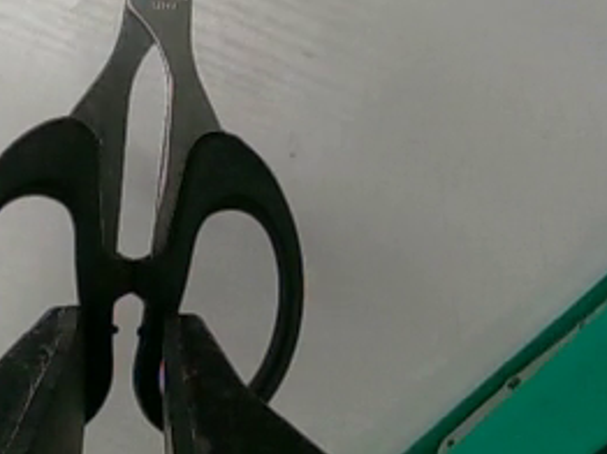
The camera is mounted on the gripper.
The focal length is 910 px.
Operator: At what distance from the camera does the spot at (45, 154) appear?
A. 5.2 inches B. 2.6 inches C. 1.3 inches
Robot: A.
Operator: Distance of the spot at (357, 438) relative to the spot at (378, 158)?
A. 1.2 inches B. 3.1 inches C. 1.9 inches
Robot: B.
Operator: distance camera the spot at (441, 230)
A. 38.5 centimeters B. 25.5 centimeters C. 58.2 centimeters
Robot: B.
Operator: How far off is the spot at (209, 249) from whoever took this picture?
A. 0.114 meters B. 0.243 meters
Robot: B.
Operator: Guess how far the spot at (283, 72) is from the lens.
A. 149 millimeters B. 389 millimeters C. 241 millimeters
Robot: C.
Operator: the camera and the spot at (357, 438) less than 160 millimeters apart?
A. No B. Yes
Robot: A.
